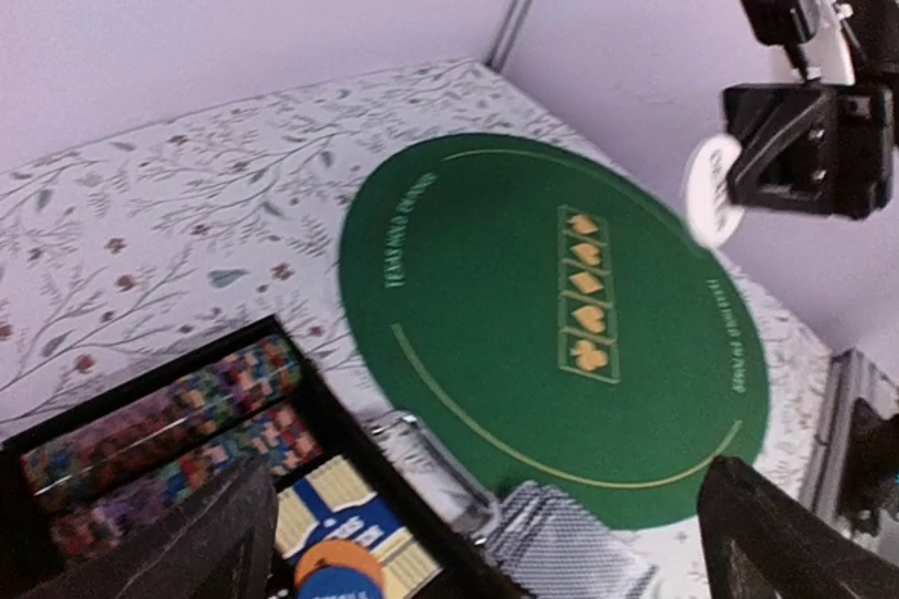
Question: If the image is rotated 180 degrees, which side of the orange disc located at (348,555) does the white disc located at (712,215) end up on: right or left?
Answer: Left

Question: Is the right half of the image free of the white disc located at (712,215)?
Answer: No

